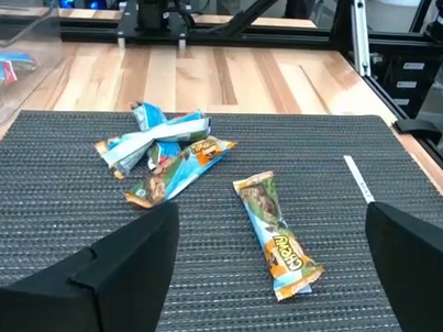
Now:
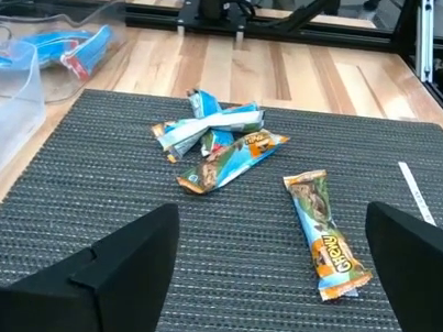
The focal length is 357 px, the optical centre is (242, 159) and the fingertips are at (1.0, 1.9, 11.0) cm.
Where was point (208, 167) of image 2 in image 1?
[155, 180]
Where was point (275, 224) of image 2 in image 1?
[227, 231]
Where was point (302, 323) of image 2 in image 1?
[260, 326]
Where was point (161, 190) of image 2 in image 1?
[109, 209]
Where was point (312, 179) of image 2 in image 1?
[261, 182]
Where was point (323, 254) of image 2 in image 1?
[275, 255]
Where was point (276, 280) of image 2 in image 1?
[232, 287]
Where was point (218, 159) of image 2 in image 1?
[165, 171]
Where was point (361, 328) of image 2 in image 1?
[317, 322]
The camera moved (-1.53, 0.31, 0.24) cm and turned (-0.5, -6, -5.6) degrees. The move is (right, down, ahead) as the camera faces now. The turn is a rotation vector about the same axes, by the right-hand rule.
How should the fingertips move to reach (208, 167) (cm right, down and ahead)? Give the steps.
In image 1: (155, 180)
Lens distortion: small
With the camera's turn undone = (155, 180) rotated by (0.5, 6, 5.6) degrees = (192, 170)
Disparity in x = 192 - 208 = -16 px
Pixels from centre = 192 - 242 = -50 px
Depth = (focal length * move right - pixels from centre * move ahead) / disparity = (357 * (-1.53) - (-50) * 0.24) / (-16) = (-546.21 - (-12)) / (-16) = -534.21 / (-16) = 33.4 cm
Right of the camera = (x - centre x) * depth / focal length = (208 - 242) * 33.4 / 357 = -3.2 cm
Down from the camera = (y - centre y) * depth / focal length = (167 - 159) * 33.4 / 357 = 0.7 cm
From the fingertips = (right, down, depth) - fingertips = (-3.2, 0.7, 33.4) - (1.0, 1.9, 11.0) = (-4.2, -1.2, 22.4) cm
If I closed now, would that point be between the fingertips? no
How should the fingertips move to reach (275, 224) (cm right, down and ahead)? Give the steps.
In image 1: (227, 231)
Lens distortion: small
With the camera's turn undone = (227, 231) rotated by (0.5, 6, 5.6) degrees = (258, 228)
Disparity in x = 258 - 275 = -17 px
Pixels from centre = 258 - 242 = 16 px
Depth = (focal length * move right - pixels from centre * move ahead) / disparity = (357 * (-1.53) - 16 * 0.24) / (-17) = (-546.21 - 3.84) / (-17) = -550.05 / (-17) = 32.4 cm
Right of the camera = (x - centre x) * depth / focal length = (275 - 242) * 32.4 / 357 = 3.0 cm
Down from the camera = (y - centre y) * depth / focal length = (224 - 159) * 32.4 / 357 = 5.9 cm
From the fingertips = (right, down, depth) - fingertips = (3.0, 5.9, 32.4) - (1.0, 1.9, 11.0) = (2.0, 4.0, 21.4) cm
If I closed now, would that point be between the fingertips? no
